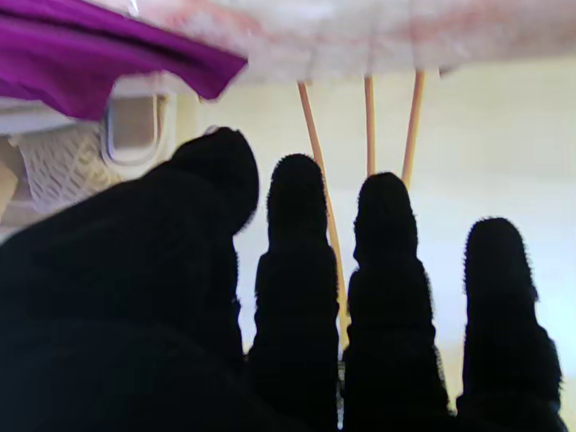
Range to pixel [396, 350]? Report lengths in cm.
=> 12.0
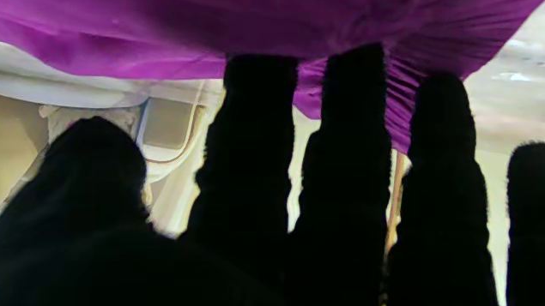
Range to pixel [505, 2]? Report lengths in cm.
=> 9.4
